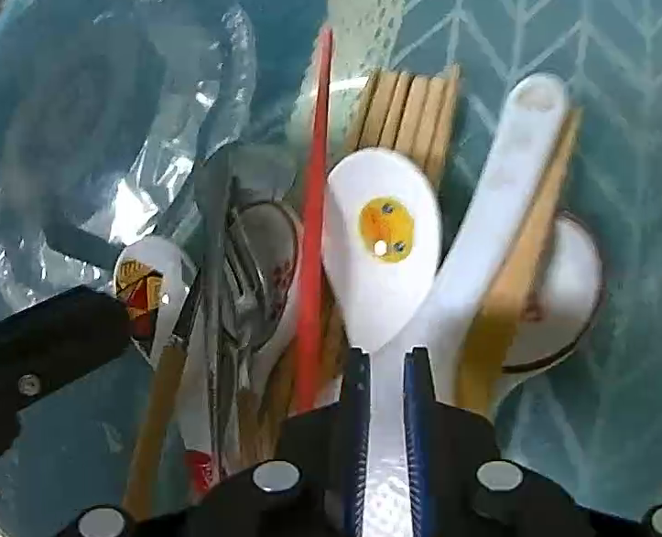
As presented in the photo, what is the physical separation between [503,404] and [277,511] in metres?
0.108

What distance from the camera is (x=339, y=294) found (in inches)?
6.78

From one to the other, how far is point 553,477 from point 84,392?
0.602 feet

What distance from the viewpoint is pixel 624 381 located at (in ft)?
0.495

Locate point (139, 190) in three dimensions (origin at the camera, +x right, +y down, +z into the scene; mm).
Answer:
(-85, -33, 237)

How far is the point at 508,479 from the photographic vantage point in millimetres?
76

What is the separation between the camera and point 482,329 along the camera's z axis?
0.489 ft

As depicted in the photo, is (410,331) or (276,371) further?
(276,371)

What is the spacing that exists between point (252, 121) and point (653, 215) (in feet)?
0.553

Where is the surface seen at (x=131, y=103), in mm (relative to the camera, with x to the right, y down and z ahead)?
(-87, -69, 224)

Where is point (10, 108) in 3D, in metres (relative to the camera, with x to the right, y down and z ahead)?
(-0.122, -0.057, 0.179)

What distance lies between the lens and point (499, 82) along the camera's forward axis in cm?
20.1

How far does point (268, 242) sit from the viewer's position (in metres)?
0.192

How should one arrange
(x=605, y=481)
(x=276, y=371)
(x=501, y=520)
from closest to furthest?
(x=501, y=520)
(x=605, y=481)
(x=276, y=371)

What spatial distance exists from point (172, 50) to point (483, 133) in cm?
13.8

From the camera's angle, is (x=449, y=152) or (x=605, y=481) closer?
(x=605, y=481)

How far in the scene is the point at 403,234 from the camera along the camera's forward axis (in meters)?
0.166

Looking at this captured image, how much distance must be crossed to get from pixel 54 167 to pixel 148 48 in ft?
0.211

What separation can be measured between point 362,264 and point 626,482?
105 millimetres

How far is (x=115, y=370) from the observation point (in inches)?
8.76

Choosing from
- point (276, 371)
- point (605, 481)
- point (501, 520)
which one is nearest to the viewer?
point (501, 520)

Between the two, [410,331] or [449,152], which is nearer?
[410,331]

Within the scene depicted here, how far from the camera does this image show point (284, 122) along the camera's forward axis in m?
0.233
